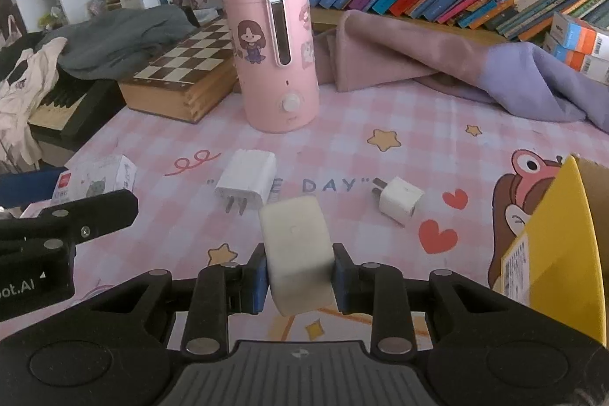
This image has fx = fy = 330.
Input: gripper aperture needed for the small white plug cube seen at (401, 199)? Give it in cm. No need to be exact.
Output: 3 cm
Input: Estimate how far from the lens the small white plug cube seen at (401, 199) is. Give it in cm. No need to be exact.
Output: 25 cm
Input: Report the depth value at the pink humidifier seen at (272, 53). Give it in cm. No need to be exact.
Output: 29 cm
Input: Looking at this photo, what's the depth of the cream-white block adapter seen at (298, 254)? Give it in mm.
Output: 123 mm
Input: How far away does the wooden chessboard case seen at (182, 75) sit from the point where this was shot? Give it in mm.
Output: 386 mm
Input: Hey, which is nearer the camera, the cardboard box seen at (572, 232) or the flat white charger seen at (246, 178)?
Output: the cardboard box
